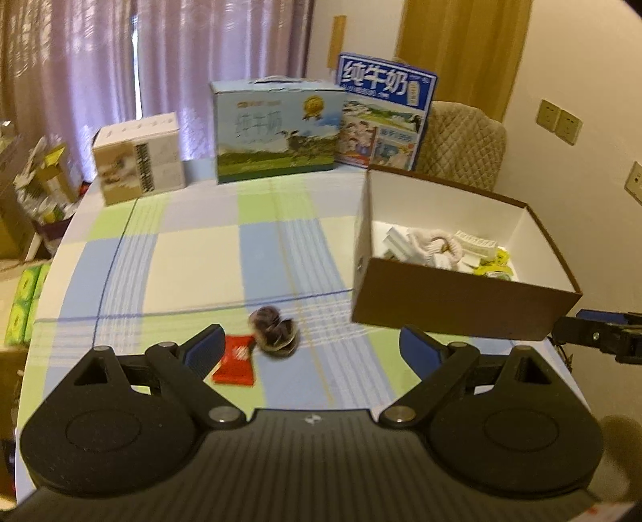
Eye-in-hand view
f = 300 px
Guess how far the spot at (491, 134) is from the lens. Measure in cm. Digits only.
81.3

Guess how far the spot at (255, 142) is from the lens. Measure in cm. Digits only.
57.2

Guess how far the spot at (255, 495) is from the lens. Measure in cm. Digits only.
3.8

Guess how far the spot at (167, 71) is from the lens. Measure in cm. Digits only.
111.2

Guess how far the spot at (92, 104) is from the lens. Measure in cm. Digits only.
104.5

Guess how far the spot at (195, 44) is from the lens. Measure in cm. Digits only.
107.7

